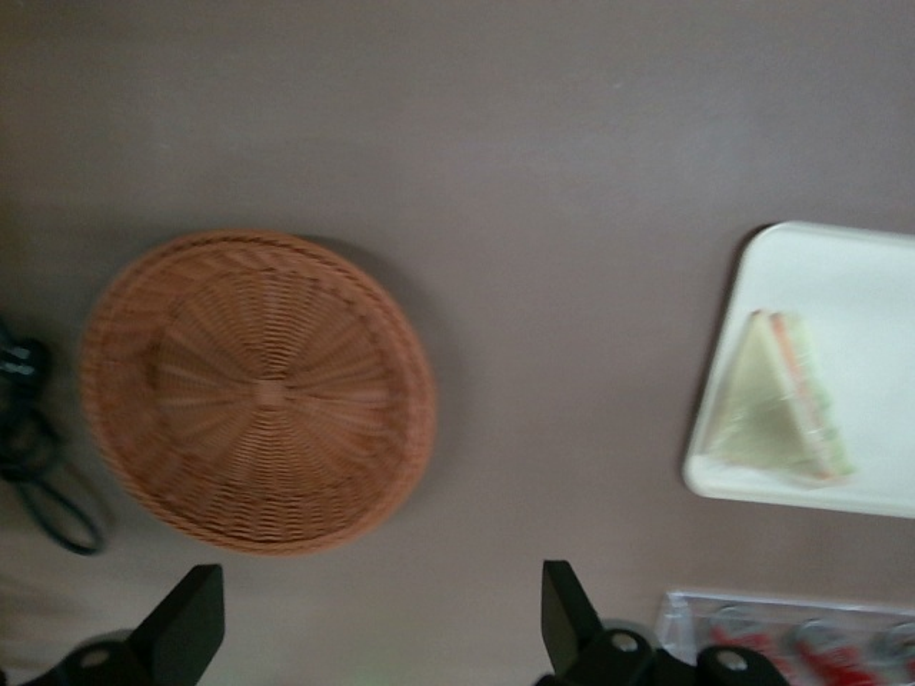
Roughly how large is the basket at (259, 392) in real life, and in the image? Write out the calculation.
True size ~ 29.1 cm
Edges: (82, 392), (433, 392)
Size in pixels = 433 - 82 = 351 px
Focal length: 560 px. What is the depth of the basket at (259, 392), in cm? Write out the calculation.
Depth = focal length * true size / size in pixels = 560 * 29.1 / 351 = 46.4 cm
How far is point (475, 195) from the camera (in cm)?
46.6
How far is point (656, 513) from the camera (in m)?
0.559
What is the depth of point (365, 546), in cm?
56.7
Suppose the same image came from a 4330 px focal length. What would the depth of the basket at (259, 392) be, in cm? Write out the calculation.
Depth = focal length * true size / size in pixels = 4330 * 29.1 / 351 = 359.0 cm
